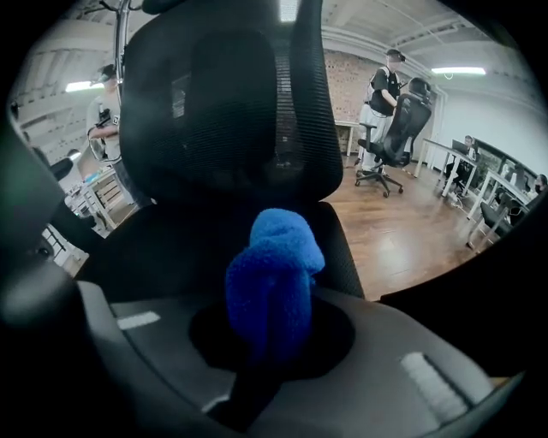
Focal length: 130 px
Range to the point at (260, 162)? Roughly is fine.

8 inches

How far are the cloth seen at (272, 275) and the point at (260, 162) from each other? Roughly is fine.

7 inches

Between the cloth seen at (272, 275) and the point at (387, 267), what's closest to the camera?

the cloth seen at (272, 275)

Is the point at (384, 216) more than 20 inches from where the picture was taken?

yes

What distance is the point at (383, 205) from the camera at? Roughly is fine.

42 inches

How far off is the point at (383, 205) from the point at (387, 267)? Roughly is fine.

29 inches

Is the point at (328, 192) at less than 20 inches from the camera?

yes

